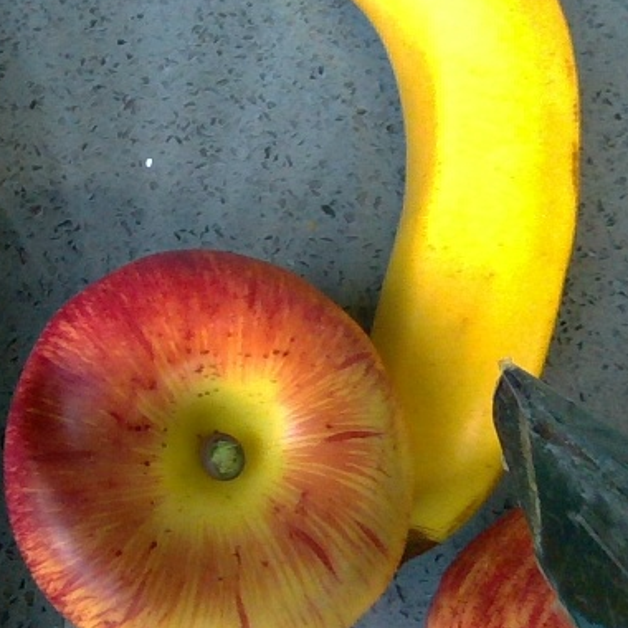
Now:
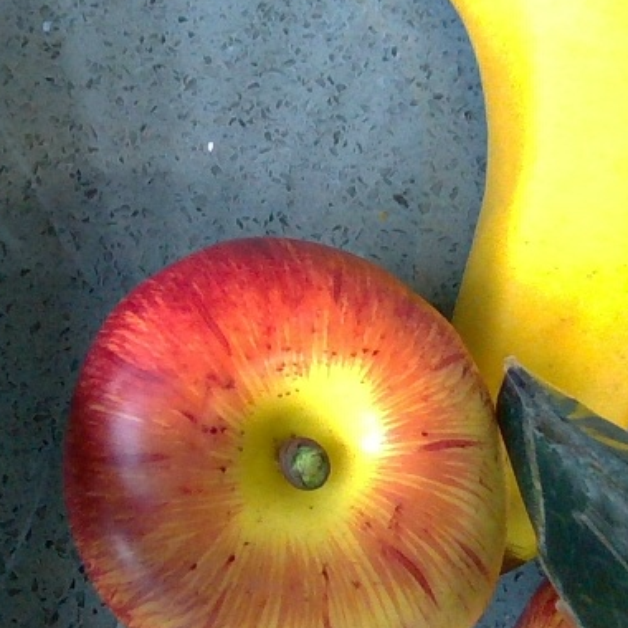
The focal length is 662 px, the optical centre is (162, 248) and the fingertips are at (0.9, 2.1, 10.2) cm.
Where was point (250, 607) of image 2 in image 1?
[170, 588]
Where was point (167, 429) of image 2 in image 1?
[95, 428]
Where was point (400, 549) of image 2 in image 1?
[305, 531]
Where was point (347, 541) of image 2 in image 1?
[258, 525]
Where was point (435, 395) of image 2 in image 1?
[339, 391]
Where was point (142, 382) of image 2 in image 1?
[73, 385]
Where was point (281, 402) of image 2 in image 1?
[201, 401]
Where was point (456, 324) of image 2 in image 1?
[372, 326]
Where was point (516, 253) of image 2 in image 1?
[424, 259]
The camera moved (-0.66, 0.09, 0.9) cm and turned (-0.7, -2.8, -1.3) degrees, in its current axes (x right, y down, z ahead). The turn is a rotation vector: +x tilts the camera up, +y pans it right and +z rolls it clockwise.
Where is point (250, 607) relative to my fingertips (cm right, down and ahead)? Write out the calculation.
Match in image 1: (170, 588)
Lens distortion: small
Corrected for the turn = (170, 588) rotated by (0.7, 2.8, 1.3) degrees = (195, 579)
Disparity in x = 195 − 250 = -55 px
Pixels from centre = 195 − 162 = 33 px
Depth = (focal length × move right − pixels from centre × move ahead) ÷ disparity = (662 × (-0.66) − 33 × 0.9) ÷ (-55) = (-436.92 − 29.7) ÷ (-55) = -466.62 ÷ (-55) = 8.5 cm
Right of the camera = (x − centre x) × depth ÷ focal length = (250 − 162) × 8.5 ÷ 662 = 1.1 cm
Down from the camera = (y − centre y) × depth ÷ focal length = (607 − 248) × 8.5 ÷ 662 = 4.6 cm
From the fingertips = (right, down, depth) − fingertips = (1.1, 4.6, 8.5) − (0.9, 2.1, 10.2) = (0.2, 2.5, -1.7) cm
If I closed now, would that point be between the fingertips? maybe
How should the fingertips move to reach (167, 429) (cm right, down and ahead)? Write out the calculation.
Match in image 1: (95, 428)
Lens distortion: small
Corrected for the turn = (95, 428) rotated by (0.7, 2.8, 1.3) degrees = (124, 417)
Disparity in x = 124 − 167 = -43 px
Pixels from centre = 124 − 162 = -38 px
Depth = (focal length × move right − pixels from centre × move ahead) ÷ disparity = (662 × (-0.66) − (-38) × 0.9) ÷ (-43) = (-436.92 − (-34.2)) ÷ (-43) = -402.72 ÷ (-43) = 9.4 cm
Right of the camera = (x − centre x) × depth ÷ focal length = (167 − 162) × 9.4 ÷ 662 = 0.1 cm
Down from the camera = (y − centre y) × depth ÷ focal length = (429 − 248) × 9.4 ÷ 662 = 2.6 cm
From the fingertips = (right, down, depth) − fingertips = (0.1, 2.6, 9.4) − (0.9, 2.1, 10.2) = (-0.8, 0.5, -0.8) cm
If I closed now, would that point be between the fingertips? yes
